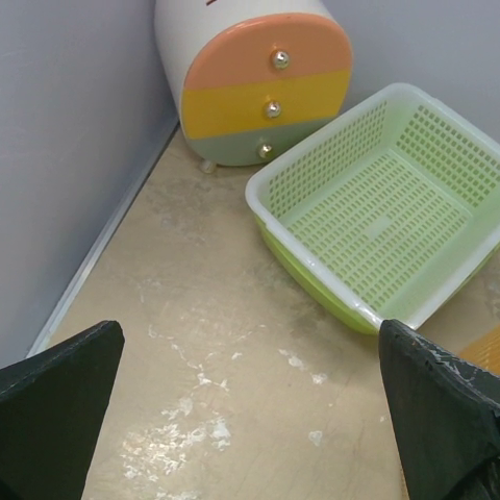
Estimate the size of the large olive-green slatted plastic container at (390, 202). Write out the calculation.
Actual span ≈ 27.1 cm
Edges: (319, 131), (467, 279)
Span in pixels = sqrt((467 - 319)^2 + (279 - 131)^2) = 209 px
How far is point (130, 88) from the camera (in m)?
0.614
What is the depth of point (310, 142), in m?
0.600
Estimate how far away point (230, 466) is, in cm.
49.4
